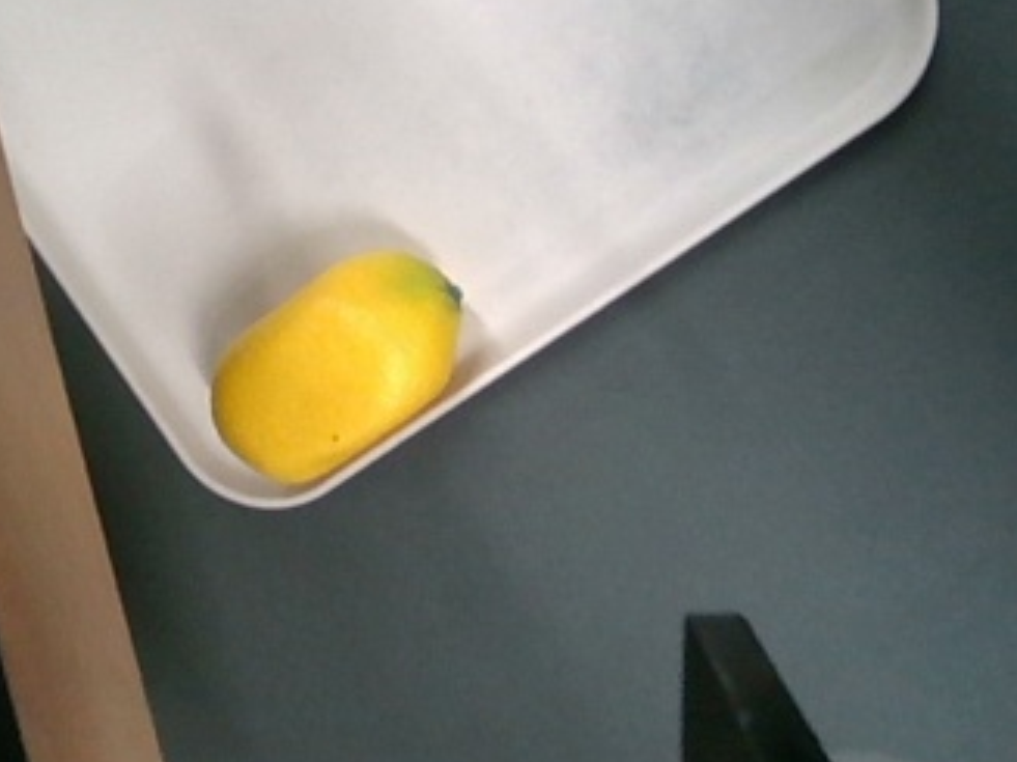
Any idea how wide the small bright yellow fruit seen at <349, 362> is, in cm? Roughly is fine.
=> Roughly 5 centimetres.
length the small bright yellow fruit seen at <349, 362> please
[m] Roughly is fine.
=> Roughly 0.08 metres.
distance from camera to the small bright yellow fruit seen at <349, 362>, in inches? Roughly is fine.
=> Roughly 13 inches.
